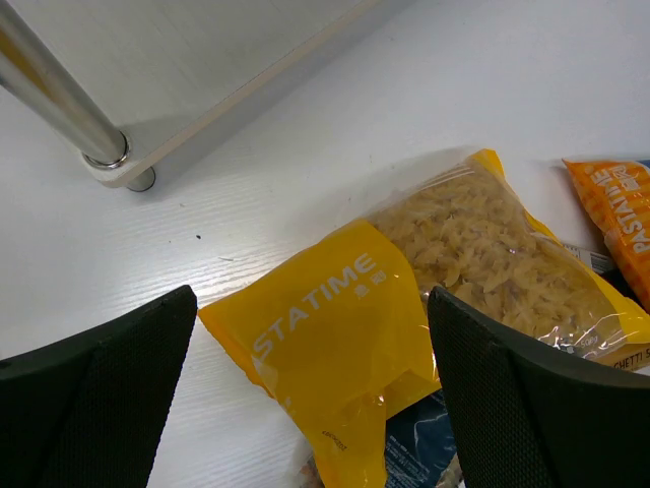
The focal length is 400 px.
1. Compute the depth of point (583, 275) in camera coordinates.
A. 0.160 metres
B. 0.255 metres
B.
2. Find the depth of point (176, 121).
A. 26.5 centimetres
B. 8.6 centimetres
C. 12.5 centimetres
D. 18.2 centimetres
A.
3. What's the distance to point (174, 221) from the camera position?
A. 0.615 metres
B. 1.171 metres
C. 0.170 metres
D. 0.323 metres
D.
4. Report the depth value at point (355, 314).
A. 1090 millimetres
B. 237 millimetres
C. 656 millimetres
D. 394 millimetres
B.
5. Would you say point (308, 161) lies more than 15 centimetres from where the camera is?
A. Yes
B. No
A.
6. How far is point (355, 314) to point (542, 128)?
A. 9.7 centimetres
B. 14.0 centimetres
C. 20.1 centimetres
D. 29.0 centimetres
D.
